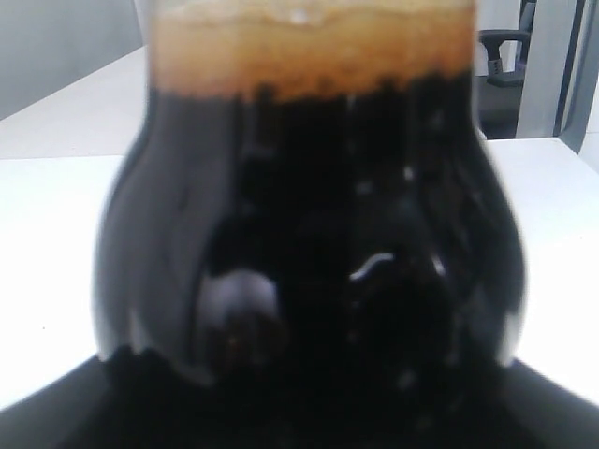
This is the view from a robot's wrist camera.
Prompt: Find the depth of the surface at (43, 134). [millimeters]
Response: ~653 mm

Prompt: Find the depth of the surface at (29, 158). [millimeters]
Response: ~566 mm

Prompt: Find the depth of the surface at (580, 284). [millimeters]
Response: ~292 mm

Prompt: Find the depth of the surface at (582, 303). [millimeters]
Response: ~277 mm

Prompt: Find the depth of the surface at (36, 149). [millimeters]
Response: ~600 mm

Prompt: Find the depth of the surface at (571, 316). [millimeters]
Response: ~268 mm

